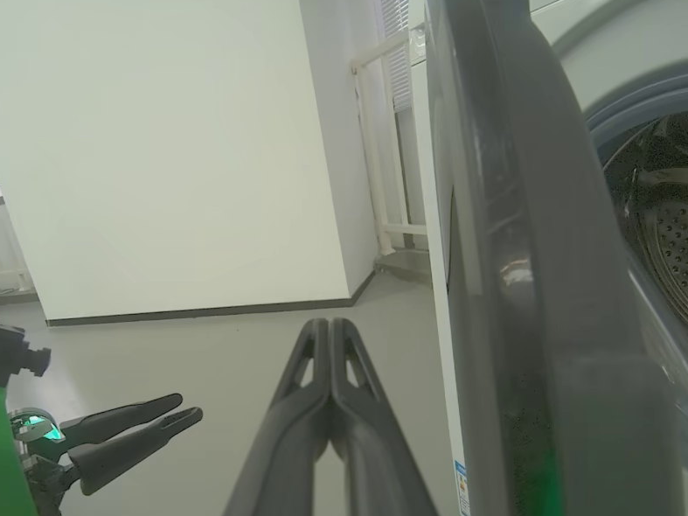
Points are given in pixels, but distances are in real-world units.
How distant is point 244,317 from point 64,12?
1666 millimetres

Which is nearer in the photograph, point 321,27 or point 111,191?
point 321,27

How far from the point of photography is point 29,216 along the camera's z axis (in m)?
2.225

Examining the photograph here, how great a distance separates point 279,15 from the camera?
5.683 feet

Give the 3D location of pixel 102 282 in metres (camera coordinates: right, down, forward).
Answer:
(-1.287, 0.125, 2.183)

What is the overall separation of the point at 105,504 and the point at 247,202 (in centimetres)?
138.4

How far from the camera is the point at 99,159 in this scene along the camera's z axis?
216.2cm

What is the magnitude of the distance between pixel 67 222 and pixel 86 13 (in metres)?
1.039

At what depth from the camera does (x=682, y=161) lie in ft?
2.049

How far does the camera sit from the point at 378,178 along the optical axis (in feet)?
7.370

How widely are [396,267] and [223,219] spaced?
90.2 cm

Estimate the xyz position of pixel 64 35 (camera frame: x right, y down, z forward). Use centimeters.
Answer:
(-134.1, -106.7, 202.3)

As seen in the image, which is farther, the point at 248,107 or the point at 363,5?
the point at 363,5

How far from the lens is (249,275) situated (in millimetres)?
2098

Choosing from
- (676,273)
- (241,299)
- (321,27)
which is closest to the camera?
(676,273)

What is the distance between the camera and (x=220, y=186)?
2012 mm

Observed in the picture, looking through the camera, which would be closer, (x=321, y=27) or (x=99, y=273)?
(x=321, y=27)

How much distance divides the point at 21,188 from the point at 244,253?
134.5cm

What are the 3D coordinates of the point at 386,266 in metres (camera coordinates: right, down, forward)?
(0.215, 0.047, 2.282)

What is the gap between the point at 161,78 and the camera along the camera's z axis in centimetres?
194.6

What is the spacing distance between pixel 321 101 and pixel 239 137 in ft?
1.293

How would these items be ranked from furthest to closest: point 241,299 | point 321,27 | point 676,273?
point 241,299 → point 321,27 → point 676,273

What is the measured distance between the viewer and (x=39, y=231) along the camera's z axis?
221.8 centimetres
